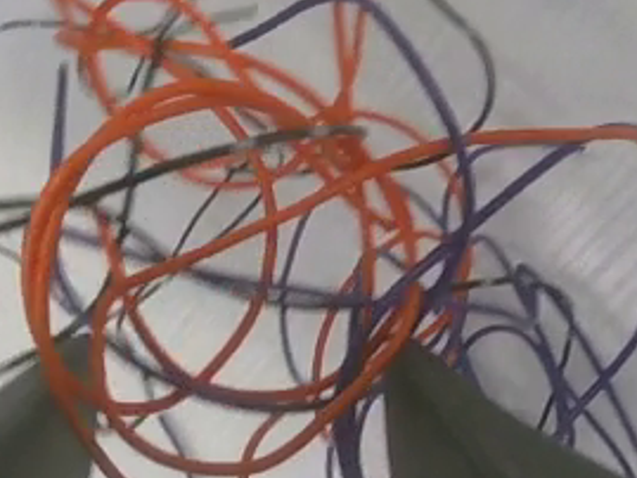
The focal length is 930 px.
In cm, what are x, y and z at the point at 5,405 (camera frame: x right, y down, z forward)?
(-3.9, 2.1, 11.2)

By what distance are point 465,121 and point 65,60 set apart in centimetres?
13.6

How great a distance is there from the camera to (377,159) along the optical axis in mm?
267

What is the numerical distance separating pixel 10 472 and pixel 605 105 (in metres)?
0.200

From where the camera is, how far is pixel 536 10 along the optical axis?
261mm

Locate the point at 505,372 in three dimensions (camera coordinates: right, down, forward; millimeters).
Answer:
(51, 36, 255)

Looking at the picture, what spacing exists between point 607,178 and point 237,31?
4.63 inches

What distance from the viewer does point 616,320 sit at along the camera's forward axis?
248 millimetres

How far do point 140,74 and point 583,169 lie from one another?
0.455 ft

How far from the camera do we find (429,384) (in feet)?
0.412

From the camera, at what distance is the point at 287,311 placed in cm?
27.5

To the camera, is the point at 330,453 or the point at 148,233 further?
the point at 148,233

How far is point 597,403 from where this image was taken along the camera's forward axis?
0.810 feet

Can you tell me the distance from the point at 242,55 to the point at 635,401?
0.150 meters

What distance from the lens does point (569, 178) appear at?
10.01 inches

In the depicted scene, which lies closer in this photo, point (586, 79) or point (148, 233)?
point (586, 79)

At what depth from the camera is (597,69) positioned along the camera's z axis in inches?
10.04

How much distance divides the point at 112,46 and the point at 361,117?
9.0 cm

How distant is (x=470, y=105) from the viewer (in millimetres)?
264

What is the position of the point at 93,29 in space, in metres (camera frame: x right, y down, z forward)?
(-0.074, -0.070, 0.304)
